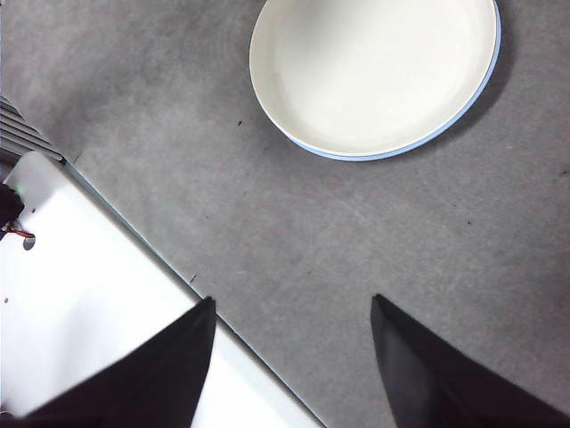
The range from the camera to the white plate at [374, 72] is 35.5 cm.
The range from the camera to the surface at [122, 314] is 39.0 cm.
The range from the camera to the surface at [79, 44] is 51.5 cm.
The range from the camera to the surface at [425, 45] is 34.2 cm.
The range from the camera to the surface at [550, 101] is 30.0 cm.
